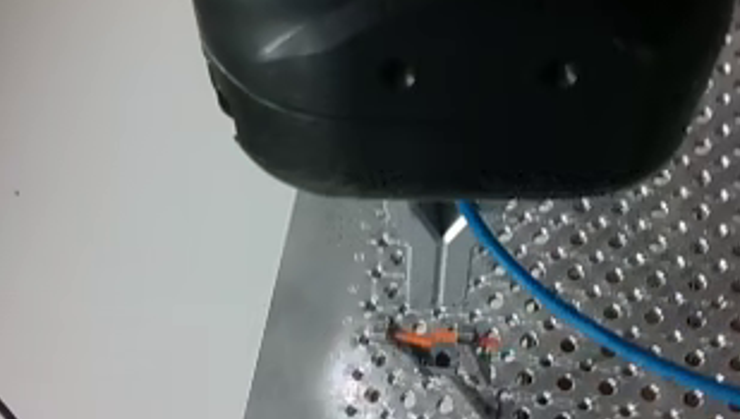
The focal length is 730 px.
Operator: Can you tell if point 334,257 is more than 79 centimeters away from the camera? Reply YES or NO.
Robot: NO.
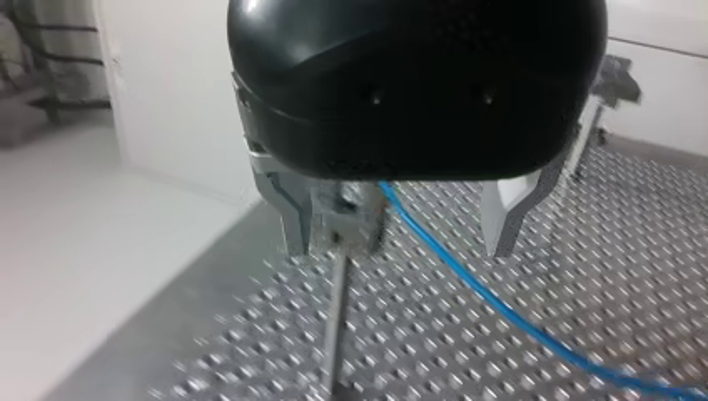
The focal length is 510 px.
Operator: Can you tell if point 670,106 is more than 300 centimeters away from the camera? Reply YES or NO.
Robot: NO.
